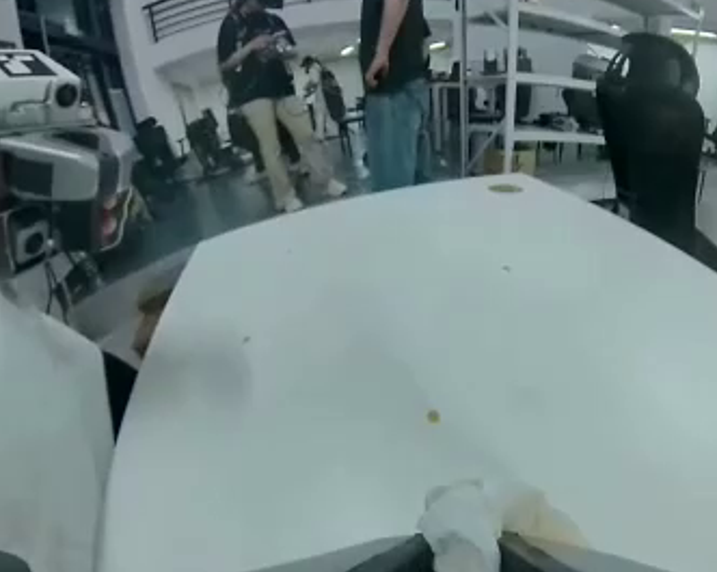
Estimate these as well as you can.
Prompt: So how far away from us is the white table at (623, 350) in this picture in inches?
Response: Approx. 7 inches.

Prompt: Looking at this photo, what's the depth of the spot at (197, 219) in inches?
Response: Approx. 119 inches.

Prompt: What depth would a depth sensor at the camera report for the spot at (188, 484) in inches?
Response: Approx. 7 inches.

